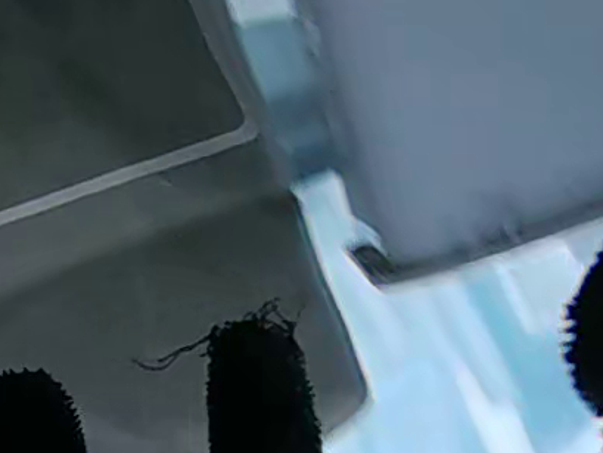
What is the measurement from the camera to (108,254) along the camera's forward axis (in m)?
0.490

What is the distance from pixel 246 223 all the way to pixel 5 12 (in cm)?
20.6

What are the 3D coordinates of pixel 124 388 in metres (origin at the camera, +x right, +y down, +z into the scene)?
(-0.107, 0.098, 0.470)

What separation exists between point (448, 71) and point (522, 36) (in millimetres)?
30

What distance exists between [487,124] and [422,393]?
0.295 metres

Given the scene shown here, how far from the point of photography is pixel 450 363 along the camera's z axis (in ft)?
2.058

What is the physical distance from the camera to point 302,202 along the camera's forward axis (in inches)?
23.41

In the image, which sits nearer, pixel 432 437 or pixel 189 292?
pixel 189 292

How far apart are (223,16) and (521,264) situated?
0.312 metres

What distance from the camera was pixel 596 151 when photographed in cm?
35.4

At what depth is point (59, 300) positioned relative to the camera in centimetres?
46.1

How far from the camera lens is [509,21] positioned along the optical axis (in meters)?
0.356

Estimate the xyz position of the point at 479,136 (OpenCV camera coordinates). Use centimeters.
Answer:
(7.0, -3.5, 35.7)

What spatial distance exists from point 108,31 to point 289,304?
0.219 m

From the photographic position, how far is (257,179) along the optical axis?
1.891ft

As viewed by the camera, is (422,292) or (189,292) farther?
(422,292)

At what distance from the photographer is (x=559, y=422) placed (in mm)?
678

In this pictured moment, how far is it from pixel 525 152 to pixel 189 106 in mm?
268

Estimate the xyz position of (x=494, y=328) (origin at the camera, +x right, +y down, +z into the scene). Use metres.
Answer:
(0.146, 0.082, 0.665)

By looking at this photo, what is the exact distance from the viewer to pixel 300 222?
58.8 centimetres
